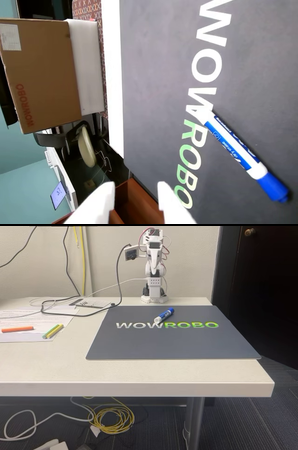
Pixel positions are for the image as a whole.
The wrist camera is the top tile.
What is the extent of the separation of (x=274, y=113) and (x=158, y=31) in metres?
0.187

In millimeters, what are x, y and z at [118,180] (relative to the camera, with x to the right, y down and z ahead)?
(-453, 1001, 2467)

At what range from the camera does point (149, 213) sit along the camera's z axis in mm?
1739

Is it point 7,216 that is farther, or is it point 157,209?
point 7,216

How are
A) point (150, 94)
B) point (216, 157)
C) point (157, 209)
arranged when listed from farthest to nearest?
point (157, 209), point (150, 94), point (216, 157)

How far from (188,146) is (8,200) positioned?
121.84 inches

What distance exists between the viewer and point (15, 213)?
2.098 meters

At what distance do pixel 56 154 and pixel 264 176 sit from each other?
100.82 inches

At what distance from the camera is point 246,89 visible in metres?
0.168

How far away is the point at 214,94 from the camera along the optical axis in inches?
7.76

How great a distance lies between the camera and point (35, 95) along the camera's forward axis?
0.632 metres

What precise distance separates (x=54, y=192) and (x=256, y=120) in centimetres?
254.0

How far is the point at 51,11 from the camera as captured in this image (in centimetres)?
231.9

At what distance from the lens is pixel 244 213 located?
0.200 meters

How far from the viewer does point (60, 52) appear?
63.5 centimetres

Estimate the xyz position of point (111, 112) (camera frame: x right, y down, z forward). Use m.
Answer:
(-0.101, -0.007, 0.443)

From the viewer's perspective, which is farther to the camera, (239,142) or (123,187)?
(123,187)
